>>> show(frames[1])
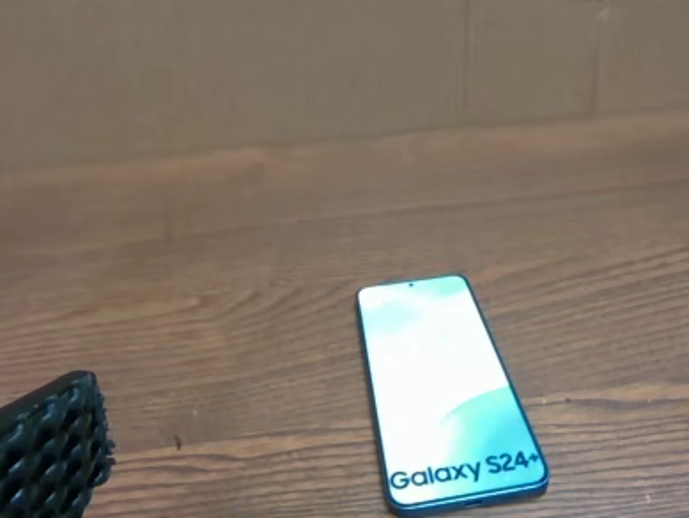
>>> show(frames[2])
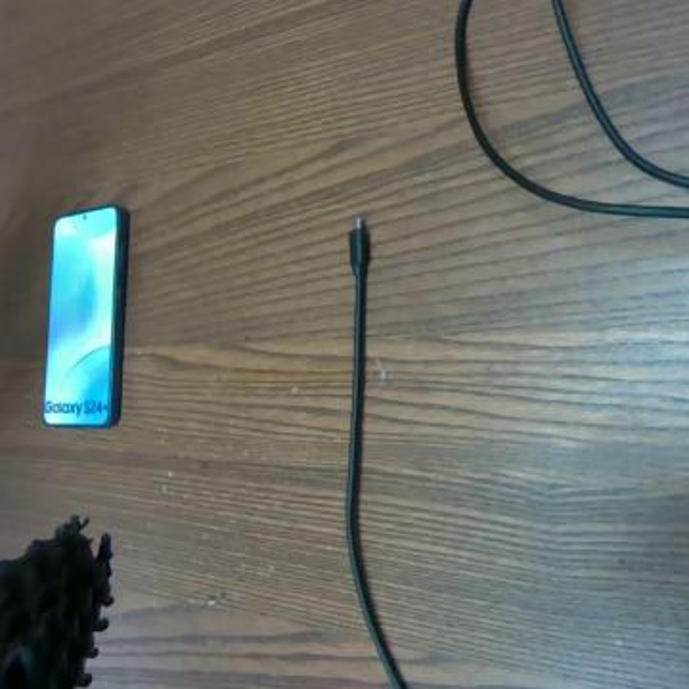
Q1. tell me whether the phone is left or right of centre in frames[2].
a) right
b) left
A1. b

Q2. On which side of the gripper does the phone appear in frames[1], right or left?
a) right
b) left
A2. a

